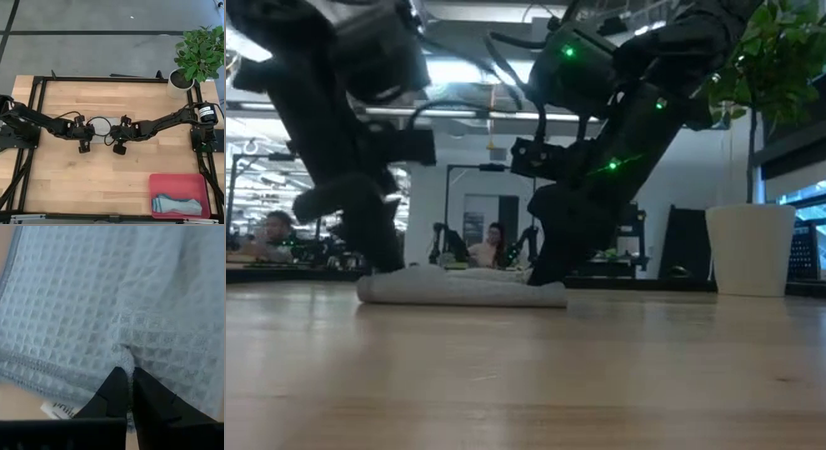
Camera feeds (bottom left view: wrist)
**Question:** Estimate the distance from the camera to the surface at (66, 264). Measure in centimetres. Reply in plain English.
**Answer:** About 14.6 centimetres from the camera.

**Question:** What's the distance from my viewpoint to the surface at (85, 385)? Measure in centimetres. Reply in plain English.
**Answer:** Close to 12.5 centimetres.

**Question:** From the camera, how far is the towel at pixel (116, 313)? Measure in centimetres. Reply in plain English.
**Answer:** Close to 12.8 centimetres.

